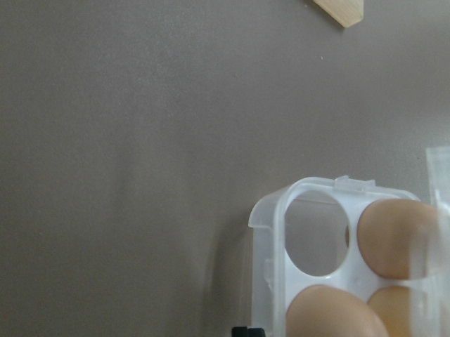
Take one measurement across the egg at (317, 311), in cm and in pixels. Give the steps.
True size ≈ 4.1 cm
Endpoints: (287, 311), (373, 311)
Size in pixels = 373 - 287 = 86 px
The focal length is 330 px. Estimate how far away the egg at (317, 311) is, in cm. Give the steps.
Depth = focal length × true size / size in pixels = 330 × 4.1 / 86 = 15.7 cm
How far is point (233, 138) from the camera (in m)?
0.186
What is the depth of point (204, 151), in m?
0.173
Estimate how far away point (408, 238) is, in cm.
16.5
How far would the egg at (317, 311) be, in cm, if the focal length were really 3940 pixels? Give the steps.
Depth = focal length × true size / size in pixels = 3940 × 4.1 / 86 = 187.8 cm
